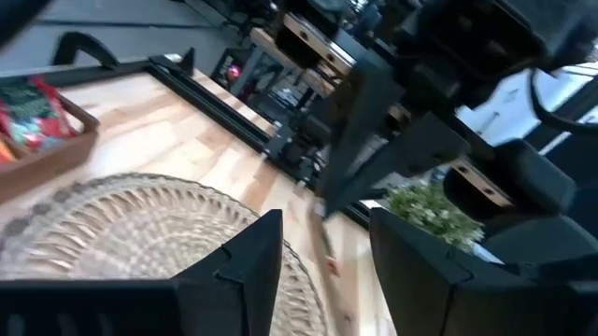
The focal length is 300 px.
**Question:** How far back from the lens is the red tea sachet @ (34, 122)?
(1) 114 millimetres (2) 190 millimetres (3) 314 millimetres
**Answer:** (3)

**Question:** how far is the red tea sachet @ (34, 122) off the gripper centerline, left or right?
(1) left 291 millimetres (2) right 291 millimetres
**Answer:** (1)

